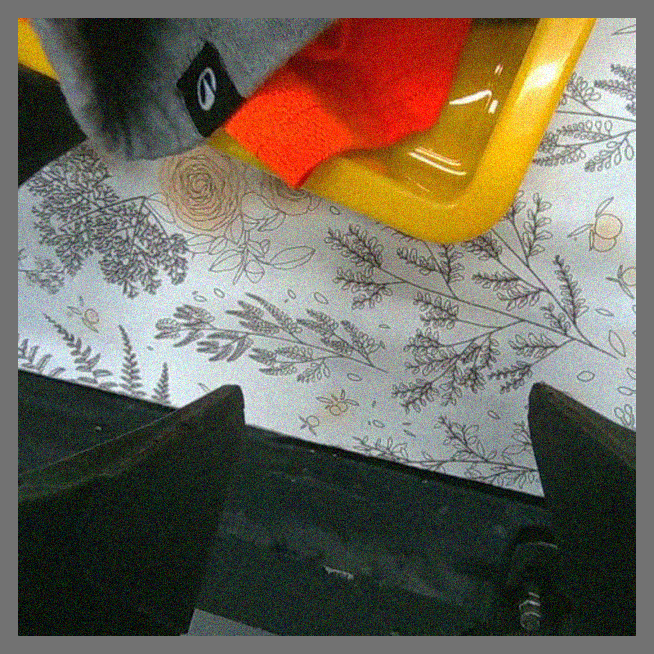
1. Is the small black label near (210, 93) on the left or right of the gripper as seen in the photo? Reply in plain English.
Easy: left.
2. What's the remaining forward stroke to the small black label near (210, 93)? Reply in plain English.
4.8 cm or so.
